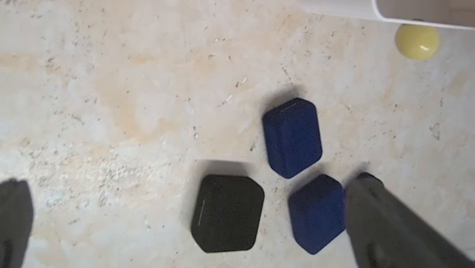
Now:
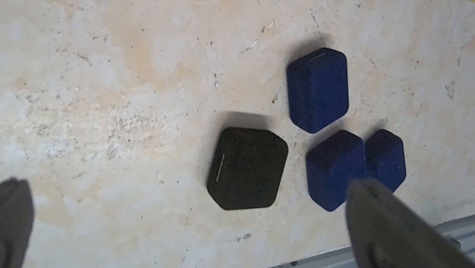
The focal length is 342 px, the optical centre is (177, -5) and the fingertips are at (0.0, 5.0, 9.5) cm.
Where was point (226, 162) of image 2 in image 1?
[206, 207]
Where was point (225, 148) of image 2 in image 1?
[205, 194]
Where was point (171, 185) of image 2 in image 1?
[158, 230]
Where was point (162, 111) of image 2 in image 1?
[147, 161]
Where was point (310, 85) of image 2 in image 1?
[282, 134]
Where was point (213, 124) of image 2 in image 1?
[194, 172]
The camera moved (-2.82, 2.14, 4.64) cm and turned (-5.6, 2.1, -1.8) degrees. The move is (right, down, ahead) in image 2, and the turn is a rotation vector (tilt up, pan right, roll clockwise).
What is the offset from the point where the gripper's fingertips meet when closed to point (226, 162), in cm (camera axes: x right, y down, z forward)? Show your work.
Same point in image 1: (206, 207)
Lens distortion: small
Corrected for the turn = (206, 207) rotated by (5.6, -2.1, 1.8) degrees = (186, 163)
Shift in x = 186 - 226 = -40 px
Pixels from centre = 186 - 177 = 9 px
Depth = (focal length × move right - pixels from centre × move ahead) / shift = (342 × (-2.82) - 9 × 4.64) / (-40) = (-964.44 - 41.76) / (-40) = -1006.2 / (-40) = 25.2 cm
Right of the camera ≈ 3.5 cm
Down from the camera ≈ 11.4 cm
From the fingertips = (right, down, depth) - fingertips = (3.5, 11.4, 25.2) - (0.0, 5.0, 9.5) = (3.5, 6.4, 15.7) cm
If I closed now, would that point be between the fingertips? no
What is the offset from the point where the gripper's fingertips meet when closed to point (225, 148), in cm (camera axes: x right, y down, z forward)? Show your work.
Same point in image 1: (205, 194)
Lens distortion: small
Corrected for the turn = (205, 194) rotated by (5.6, -2.1, 1.8) degrees = (186, 152)
Shift in x = 186 - 225 = -39 px
Pixels from centre = 186 - 177 = 9 px
Depth = (focal length × move right - pixels from centre × move ahead) / shift = (342 × (-2.82) - 9 × 4.64) / (-39) = (-964.44 - 41.76) / (-39) = -1006.2 / (-39) = 25.8 cm
Right of the camera ≈ 3.6 cm
Down from the camera ≈ 10.8 cm
From the fingertips = (right, down, depth) - fingertips = (3.6, 10.8, 25.8) - (0.0, 5.0, 9.5) = (3.6, 5.8, 16.3) cm
If I closed now, would that point be between the fingertips? no
